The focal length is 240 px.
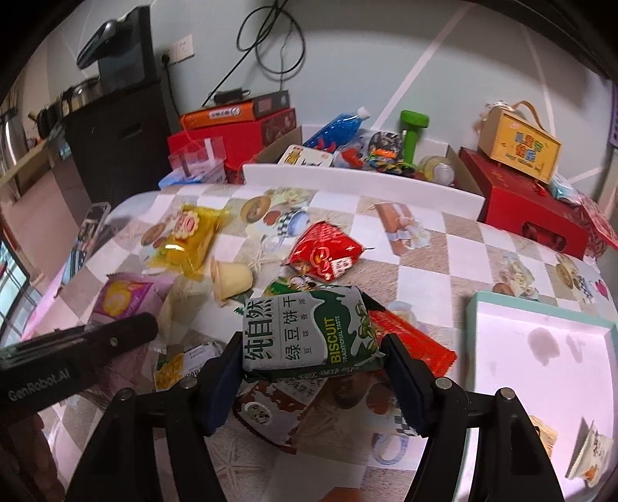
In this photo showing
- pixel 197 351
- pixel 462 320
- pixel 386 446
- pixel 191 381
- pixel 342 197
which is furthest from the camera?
pixel 342 197

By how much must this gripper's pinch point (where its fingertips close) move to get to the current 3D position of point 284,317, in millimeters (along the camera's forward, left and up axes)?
(-19, 15, 15)

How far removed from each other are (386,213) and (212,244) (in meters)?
0.23

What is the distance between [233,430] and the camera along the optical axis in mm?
142

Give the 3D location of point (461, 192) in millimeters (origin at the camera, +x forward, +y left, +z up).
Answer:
(295, -225, 122)

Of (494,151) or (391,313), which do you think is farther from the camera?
(494,151)

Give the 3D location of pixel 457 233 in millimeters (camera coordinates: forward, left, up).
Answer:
(270, -191, 52)

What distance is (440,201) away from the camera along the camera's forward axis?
31.1 centimetres

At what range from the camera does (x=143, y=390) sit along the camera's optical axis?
0.16m

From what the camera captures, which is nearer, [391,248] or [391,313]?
[391,313]

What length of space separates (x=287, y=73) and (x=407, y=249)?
22.64 inches

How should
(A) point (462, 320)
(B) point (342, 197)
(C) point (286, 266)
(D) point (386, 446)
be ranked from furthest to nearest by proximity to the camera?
(B) point (342, 197) → (C) point (286, 266) → (A) point (462, 320) → (D) point (386, 446)

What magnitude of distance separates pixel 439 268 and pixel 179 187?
1.421ft

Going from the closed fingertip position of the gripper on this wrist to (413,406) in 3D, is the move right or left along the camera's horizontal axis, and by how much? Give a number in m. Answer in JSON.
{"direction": "right", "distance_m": 0.035}

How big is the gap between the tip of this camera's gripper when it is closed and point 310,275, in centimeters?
9.2

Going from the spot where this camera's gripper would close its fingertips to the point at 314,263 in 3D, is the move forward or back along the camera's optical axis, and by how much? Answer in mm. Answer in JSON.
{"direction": "forward", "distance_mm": 77}

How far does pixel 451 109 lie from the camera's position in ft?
1.35

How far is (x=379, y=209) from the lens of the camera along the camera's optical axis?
299 mm

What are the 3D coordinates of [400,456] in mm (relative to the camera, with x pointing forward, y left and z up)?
(124, -63, -131)

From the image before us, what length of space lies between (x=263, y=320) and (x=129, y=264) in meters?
0.29

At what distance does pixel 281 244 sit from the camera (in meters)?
0.28

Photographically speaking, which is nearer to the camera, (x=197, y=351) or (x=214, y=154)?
(x=197, y=351)

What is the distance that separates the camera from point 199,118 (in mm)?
441

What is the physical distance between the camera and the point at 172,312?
0.22 metres

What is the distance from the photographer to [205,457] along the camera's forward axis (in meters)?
0.04

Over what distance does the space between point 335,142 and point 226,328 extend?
0.49 metres

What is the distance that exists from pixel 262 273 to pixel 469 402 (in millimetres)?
222
